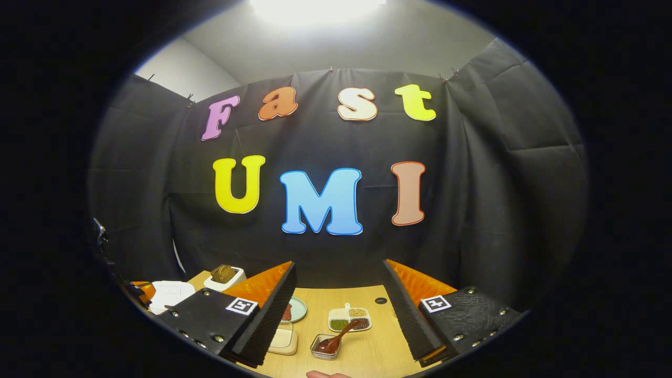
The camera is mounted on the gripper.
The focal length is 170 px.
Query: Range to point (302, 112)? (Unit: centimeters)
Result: 71.6
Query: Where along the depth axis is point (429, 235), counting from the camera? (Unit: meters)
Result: 0.685
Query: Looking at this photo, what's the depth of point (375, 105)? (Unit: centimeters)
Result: 71.0
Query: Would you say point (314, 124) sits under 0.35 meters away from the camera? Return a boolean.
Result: false
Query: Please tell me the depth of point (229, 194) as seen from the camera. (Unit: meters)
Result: 0.698
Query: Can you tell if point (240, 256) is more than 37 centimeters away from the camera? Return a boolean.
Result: true
